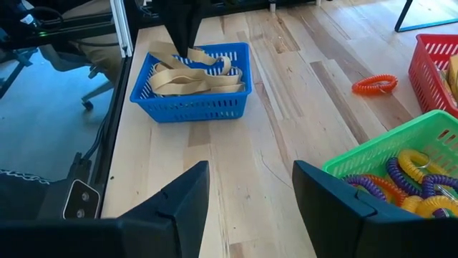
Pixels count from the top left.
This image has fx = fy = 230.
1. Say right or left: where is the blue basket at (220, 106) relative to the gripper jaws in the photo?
Left.
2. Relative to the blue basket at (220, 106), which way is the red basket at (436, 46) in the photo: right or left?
Right.
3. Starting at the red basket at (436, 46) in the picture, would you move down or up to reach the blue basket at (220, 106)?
Down.
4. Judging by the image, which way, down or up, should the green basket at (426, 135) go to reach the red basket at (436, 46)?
Up.
